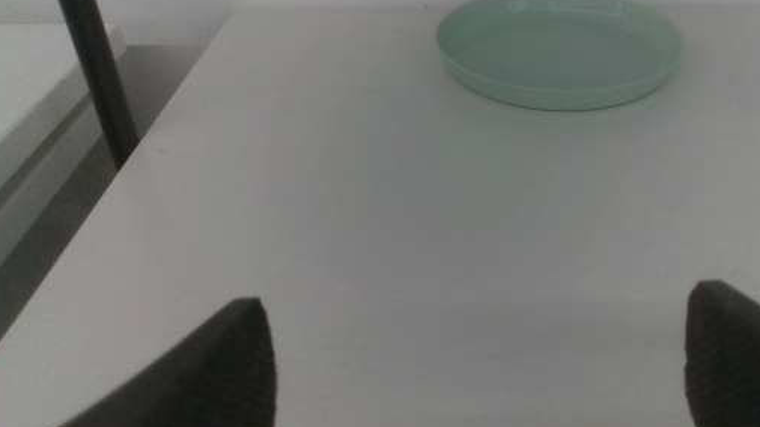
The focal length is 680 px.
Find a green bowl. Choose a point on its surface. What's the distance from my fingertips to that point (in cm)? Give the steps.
Where the fingertips would meet: pixel (492, 330), depth ≈ 11.9 cm
Green bowl: pixel (551, 50), depth ≈ 54.5 cm
Forward = object depth - fingertip depth = 54.5 - 11.9 = 42.6 cm
Right of the fingertips ≈ 6.1 cm
Down from the fingertips ≈ -12.2 cm
Total distance = √(forward² + right² + down²) = √(42.6² + 6.1² + (-12.2)²) = 44.7 cm
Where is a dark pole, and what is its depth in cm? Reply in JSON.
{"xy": [110, 86], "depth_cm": 42.2}
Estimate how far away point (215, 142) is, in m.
0.440
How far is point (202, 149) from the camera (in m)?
0.433
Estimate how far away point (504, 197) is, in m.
0.386
